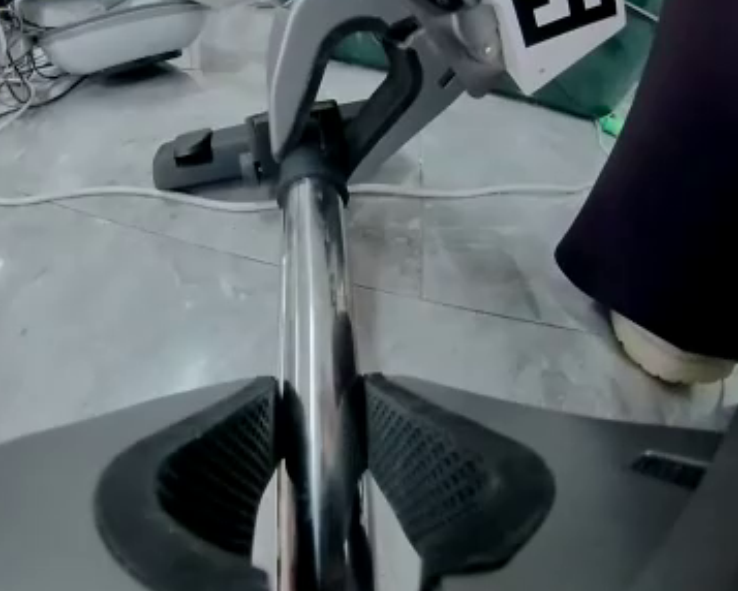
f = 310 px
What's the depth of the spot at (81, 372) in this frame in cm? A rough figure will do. 15 cm.
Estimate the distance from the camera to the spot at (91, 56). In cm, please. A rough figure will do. 26 cm.
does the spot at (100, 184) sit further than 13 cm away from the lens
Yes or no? Yes.
